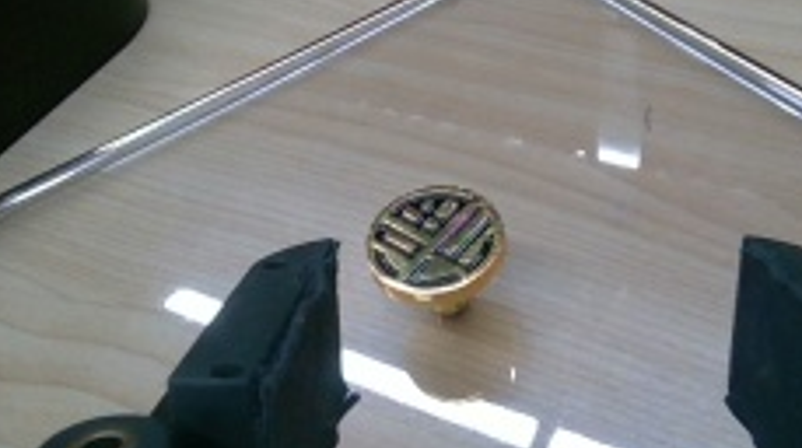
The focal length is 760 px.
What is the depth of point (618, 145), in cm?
23.2
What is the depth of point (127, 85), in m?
0.284
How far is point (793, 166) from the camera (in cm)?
21.8
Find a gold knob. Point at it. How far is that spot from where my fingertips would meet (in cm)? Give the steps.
Where the fingertips would meet: pixel (531, 282), depth ≈ 11.2 cm
Gold knob: pixel (432, 246), depth ≈ 17.7 cm
Forward = object depth - fingertip depth = 17.7 - 11.2 = 6.5 cm
Right of the fingertips ≈ -1.8 cm
Down from the fingertips ≈ -0.4 cm
Distance = sqrt(forward^2 + right^2 + down^2) = sqrt(6.5^2 + (-1.8)^2 + (-0.4)^2) = 6.8 cm
